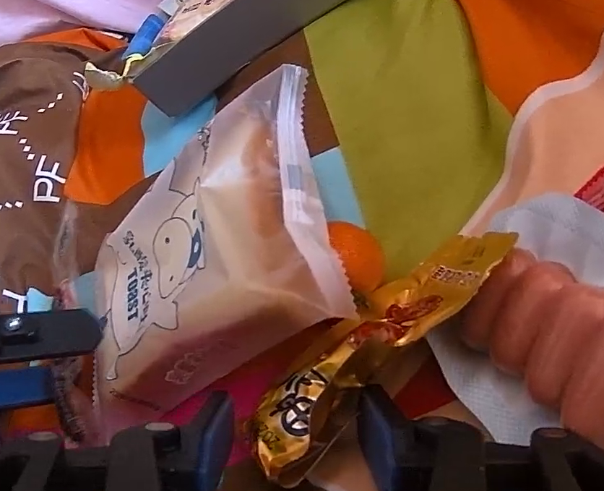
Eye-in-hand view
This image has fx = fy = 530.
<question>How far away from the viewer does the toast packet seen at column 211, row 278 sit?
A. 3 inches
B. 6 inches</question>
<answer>B</answer>
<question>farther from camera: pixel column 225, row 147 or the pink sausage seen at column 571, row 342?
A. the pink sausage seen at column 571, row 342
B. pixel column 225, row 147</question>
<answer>B</answer>
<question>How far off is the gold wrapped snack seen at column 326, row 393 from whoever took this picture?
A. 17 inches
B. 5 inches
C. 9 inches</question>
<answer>B</answer>
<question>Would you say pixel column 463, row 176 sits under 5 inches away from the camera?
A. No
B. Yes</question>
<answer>A</answer>
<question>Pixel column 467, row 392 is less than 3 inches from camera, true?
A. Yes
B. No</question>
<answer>B</answer>
